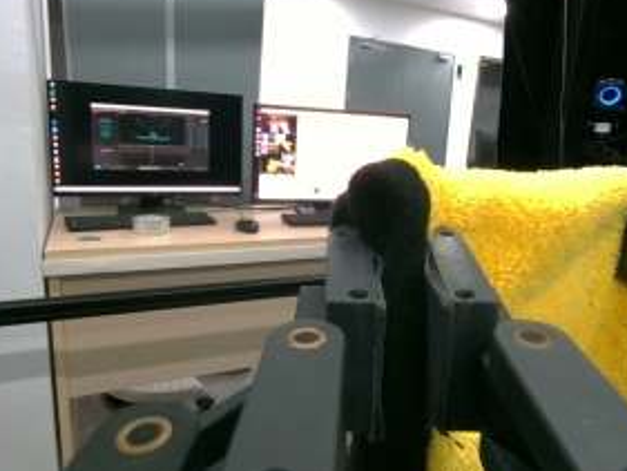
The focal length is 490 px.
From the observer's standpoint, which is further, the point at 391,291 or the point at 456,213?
the point at 456,213

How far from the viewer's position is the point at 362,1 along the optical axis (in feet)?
15.987

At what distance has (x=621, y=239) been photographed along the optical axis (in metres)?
0.159

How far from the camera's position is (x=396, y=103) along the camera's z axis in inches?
209.38

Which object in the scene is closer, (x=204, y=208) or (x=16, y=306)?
(x=16, y=306)

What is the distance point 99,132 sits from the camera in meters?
1.562

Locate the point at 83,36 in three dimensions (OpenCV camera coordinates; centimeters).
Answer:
(-78.4, -68.1, 169.8)

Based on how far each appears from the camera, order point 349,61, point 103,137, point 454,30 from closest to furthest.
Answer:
point 103,137, point 349,61, point 454,30

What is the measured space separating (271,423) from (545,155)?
1.538m

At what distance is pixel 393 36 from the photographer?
5.117m

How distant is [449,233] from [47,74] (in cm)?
182.4

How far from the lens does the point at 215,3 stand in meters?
1.845

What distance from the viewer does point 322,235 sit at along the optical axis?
1.534 meters

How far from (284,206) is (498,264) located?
1763mm

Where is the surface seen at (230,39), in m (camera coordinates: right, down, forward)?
(-0.318, -0.763, 1.899)

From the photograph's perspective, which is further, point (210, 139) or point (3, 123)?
point (210, 139)

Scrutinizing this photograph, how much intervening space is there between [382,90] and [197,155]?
3921 mm

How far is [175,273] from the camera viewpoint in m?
1.335

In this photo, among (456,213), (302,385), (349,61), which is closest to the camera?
(302,385)

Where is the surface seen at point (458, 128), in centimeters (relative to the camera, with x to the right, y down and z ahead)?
(178.1, -131.1, 582.8)

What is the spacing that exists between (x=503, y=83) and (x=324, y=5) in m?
3.841

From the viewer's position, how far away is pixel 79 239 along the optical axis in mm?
1314

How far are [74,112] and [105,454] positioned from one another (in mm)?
1679
